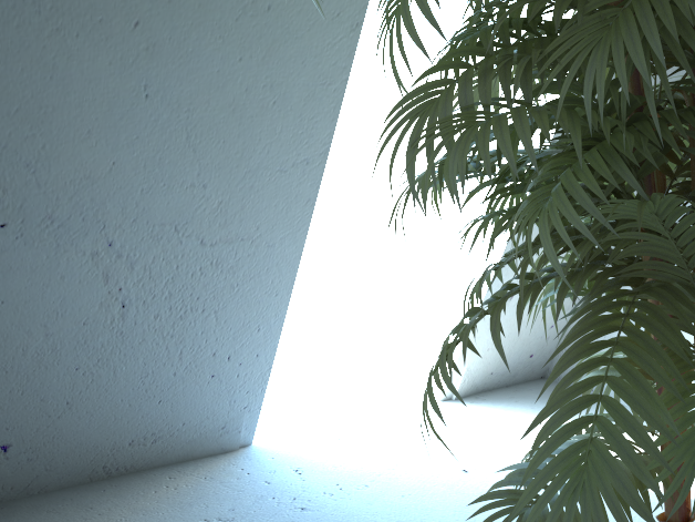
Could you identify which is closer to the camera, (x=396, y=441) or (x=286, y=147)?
(x=286, y=147)

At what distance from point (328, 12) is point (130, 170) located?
531 mm

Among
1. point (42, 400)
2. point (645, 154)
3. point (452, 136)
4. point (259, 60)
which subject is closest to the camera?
point (452, 136)

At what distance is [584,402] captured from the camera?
40.1 inches

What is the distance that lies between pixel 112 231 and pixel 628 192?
1329 millimetres

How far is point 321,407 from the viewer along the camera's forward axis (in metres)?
3.25

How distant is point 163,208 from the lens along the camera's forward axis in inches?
86.8

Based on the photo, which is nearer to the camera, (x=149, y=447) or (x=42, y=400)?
(x=42, y=400)

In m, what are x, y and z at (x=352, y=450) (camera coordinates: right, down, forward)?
(0.02, 0.55, 2.89)

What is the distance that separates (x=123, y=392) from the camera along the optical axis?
102 inches

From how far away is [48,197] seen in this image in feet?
6.75

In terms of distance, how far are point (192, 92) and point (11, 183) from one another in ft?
1.30

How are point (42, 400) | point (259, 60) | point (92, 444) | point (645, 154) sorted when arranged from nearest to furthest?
point (645, 154), point (259, 60), point (42, 400), point (92, 444)

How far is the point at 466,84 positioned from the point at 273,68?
111 cm

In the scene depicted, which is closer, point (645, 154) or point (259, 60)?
point (645, 154)

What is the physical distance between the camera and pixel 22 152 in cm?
195

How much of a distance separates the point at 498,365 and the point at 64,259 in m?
1.61

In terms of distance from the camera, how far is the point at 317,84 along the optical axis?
6.99 feet

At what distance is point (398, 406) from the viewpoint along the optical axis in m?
3.26

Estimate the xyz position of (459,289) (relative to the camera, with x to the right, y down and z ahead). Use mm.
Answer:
(355, 90, 3091)

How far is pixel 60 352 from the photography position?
239 cm

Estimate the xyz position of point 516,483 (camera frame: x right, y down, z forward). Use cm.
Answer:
(20, 27, 119)

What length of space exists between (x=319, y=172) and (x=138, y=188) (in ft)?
1.40
